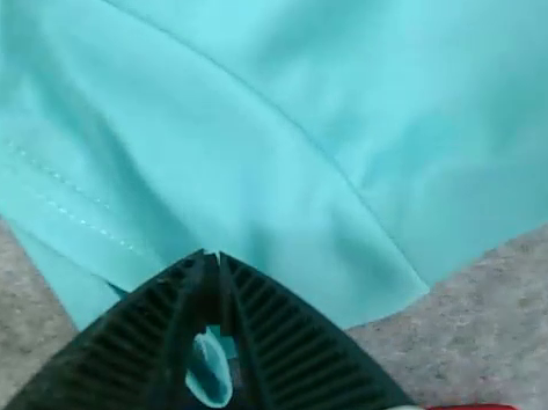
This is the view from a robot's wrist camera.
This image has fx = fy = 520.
What is the depth value of the point at (341, 145)?
=> Maybe 14.3 cm.
Is the point at (274, 390) more distant from the camera than 5 cm?
=> Yep
the depth at the point at (254, 210)?
=> Depth: 14.4 cm.
How far back from the lens is the point at (158, 235)?
=> Approximately 14.5 cm.
How far away from the viewer does the point at (83, 60) sit?
=> The point at (83, 60) sits about 12.8 cm away.
